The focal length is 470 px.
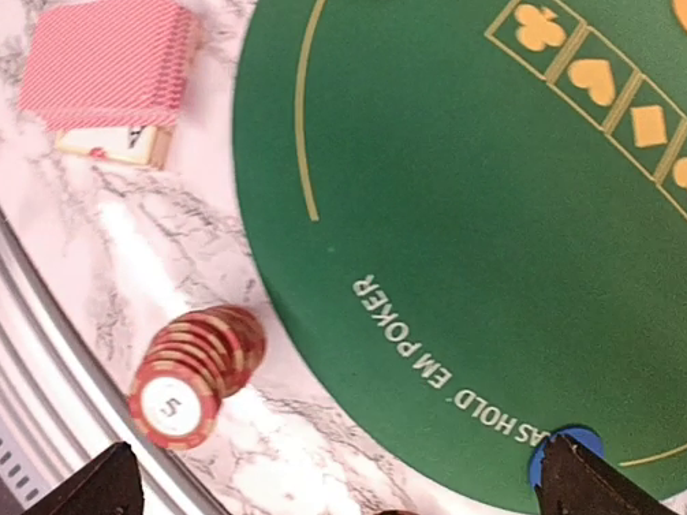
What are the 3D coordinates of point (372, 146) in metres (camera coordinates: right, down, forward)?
(0.015, -0.058, 0.241)

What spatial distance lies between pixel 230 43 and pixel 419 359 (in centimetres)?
20.5

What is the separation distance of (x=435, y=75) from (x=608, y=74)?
11.1 cm

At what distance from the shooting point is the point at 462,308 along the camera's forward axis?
0.786 ft

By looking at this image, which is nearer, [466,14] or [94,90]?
[94,90]

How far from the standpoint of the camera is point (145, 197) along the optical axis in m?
0.245

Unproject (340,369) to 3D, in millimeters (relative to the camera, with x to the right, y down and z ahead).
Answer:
(-1, 58, 240)

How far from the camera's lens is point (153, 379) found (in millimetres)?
177

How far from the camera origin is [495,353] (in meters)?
0.239

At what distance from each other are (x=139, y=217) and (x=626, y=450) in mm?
319

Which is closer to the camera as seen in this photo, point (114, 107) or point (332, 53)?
point (114, 107)

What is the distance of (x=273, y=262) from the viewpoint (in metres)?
0.242

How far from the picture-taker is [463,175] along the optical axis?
24.0 centimetres

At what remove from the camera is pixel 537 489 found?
238 mm

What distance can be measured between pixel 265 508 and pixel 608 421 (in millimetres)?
206

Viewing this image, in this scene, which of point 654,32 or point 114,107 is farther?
point 654,32

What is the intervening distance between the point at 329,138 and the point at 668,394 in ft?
0.842

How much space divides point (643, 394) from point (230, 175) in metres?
0.273

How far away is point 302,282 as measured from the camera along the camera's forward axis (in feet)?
0.791

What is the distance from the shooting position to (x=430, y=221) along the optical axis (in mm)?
240

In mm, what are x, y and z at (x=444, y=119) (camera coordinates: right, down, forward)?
(54, -73, 241)
